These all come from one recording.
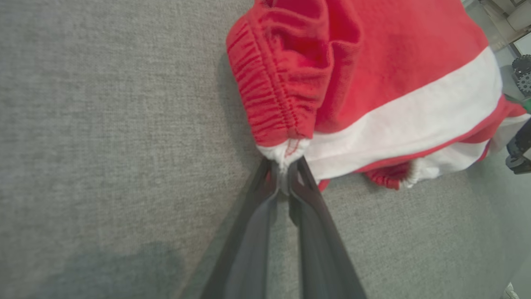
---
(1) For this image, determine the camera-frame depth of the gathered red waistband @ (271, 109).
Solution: Roughly 3.5 in
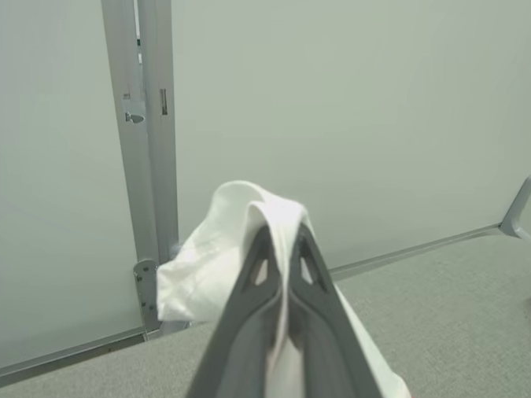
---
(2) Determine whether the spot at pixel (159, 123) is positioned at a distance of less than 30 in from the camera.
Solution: Yes
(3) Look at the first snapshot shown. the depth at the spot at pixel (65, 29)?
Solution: Roughly 3.4 in
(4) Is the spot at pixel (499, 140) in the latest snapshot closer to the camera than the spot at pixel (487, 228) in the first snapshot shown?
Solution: No
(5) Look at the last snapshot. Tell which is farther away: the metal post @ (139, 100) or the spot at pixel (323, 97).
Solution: The spot at pixel (323, 97)
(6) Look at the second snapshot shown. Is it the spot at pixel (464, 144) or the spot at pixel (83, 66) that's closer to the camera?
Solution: The spot at pixel (83, 66)
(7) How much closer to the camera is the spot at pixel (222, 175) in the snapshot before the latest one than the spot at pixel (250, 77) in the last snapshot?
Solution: 15.5 in
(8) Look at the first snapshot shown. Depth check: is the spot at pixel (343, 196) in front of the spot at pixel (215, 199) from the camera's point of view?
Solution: No
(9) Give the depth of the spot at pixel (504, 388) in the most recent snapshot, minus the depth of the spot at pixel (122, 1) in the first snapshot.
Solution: 7.8 in
